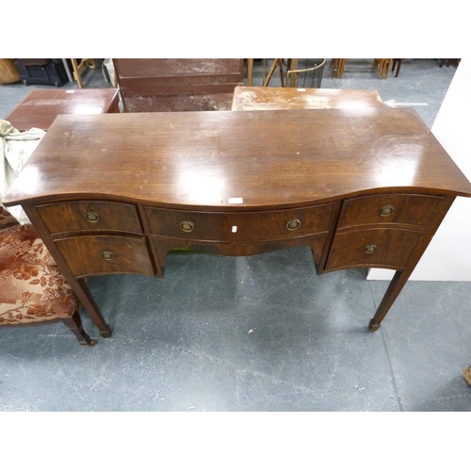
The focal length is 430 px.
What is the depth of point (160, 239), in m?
1.440
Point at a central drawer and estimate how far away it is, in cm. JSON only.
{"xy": [239, 223], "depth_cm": 136.1}
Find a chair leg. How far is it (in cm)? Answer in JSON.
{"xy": [78, 330], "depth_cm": 181.8}
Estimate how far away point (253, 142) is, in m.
1.465
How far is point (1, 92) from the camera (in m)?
3.731
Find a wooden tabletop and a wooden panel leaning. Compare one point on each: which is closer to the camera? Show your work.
Wooden tabletop: pixel (302, 98), depth: about 205.4 cm
Wooden panel leaning: pixel (177, 84), depth: about 267.8 cm
Comparison: 205.4 < 267.8
Answer: wooden tabletop
